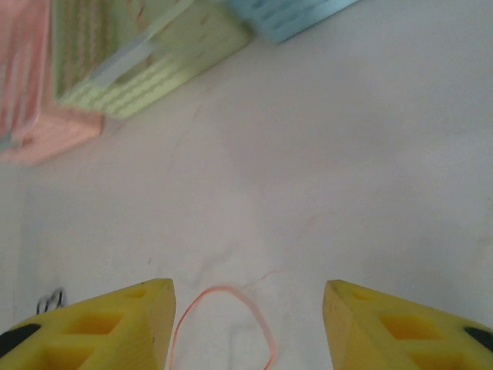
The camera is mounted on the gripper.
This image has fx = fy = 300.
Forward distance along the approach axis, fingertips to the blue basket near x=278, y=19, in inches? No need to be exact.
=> 8 in
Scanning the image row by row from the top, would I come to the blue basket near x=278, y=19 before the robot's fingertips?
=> yes
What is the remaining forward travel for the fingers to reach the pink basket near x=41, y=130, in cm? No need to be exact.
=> 28 cm
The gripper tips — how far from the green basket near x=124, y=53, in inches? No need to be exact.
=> 9 in
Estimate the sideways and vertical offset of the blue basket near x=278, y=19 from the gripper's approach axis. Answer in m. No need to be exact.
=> 0.02 m to the right, 0.08 m up
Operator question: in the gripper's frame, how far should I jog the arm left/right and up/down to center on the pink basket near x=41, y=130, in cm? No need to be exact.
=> 25 cm to the left, 3 cm down
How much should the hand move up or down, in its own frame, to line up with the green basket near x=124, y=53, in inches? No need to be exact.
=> 2 in up
